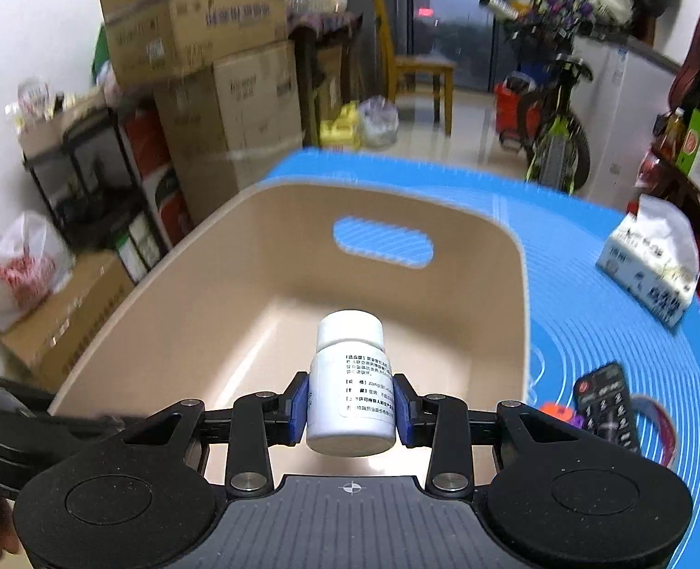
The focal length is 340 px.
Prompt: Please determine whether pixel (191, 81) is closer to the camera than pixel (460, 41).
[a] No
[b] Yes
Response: b

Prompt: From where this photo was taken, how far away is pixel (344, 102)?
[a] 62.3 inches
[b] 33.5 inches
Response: a

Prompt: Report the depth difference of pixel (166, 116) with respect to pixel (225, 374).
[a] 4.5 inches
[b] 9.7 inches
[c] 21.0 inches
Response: c

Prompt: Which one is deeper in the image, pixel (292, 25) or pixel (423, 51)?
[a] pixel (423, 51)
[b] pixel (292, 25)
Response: a

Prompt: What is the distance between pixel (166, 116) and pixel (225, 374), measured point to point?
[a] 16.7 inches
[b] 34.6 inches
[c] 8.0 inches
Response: b

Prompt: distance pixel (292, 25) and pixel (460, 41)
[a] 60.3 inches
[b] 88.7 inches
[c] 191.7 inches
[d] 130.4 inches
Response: b

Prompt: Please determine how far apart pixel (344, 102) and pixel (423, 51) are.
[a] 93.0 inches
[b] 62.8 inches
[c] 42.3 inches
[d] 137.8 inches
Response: b

